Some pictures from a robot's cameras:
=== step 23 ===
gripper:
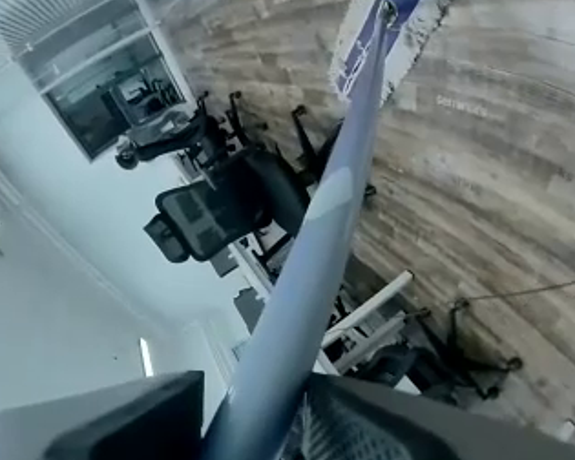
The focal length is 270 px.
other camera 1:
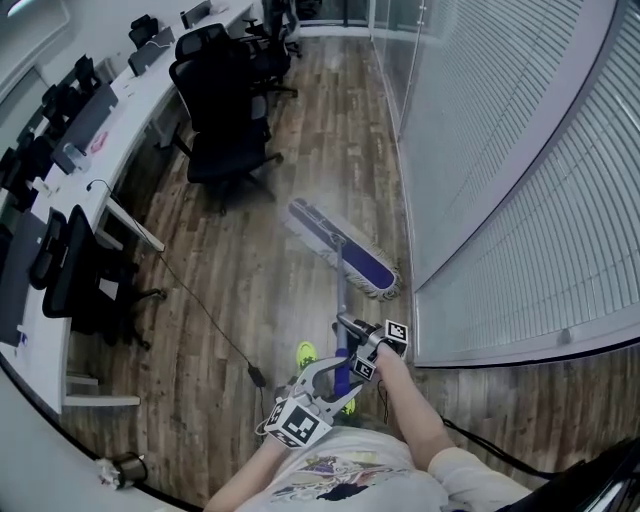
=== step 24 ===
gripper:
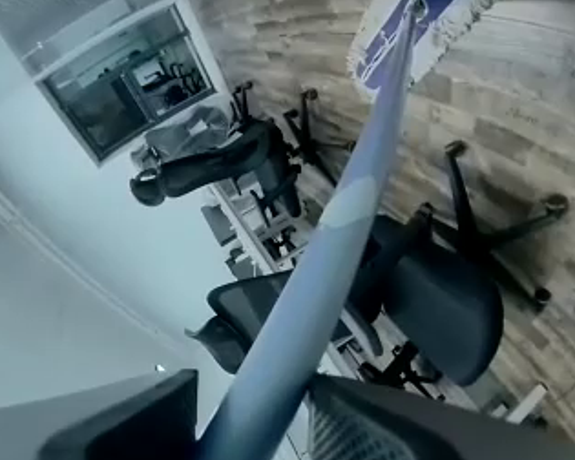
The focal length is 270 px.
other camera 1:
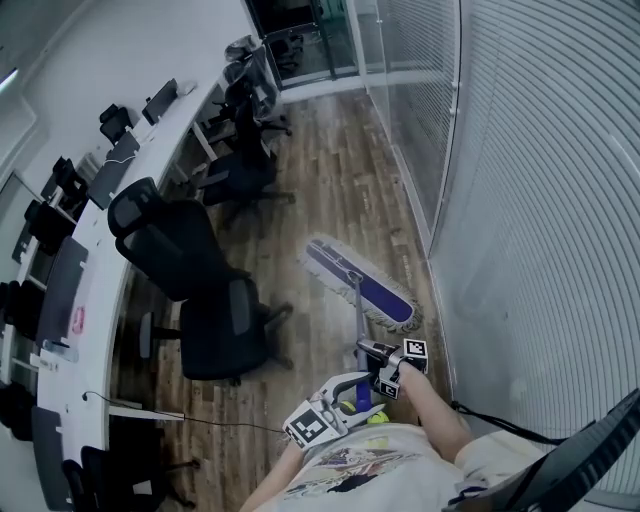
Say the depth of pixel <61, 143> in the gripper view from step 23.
3.19 meters

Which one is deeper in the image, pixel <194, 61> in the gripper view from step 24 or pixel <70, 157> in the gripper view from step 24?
pixel <194, 61> in the gripper view from step 24

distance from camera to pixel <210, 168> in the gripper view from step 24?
1.50 meters

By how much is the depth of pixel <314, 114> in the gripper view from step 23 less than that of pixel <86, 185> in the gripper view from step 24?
1.29 meters

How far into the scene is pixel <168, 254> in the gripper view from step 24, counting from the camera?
4.04 meters

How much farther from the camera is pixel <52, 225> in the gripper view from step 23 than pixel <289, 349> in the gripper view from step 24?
3.39 meters

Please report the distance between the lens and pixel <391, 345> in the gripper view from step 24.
2.94 meters

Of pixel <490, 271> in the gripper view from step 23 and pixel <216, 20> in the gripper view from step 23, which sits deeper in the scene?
pixel <216, 20> in the gripper view from step 23

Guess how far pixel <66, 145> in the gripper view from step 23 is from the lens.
3.25 meters

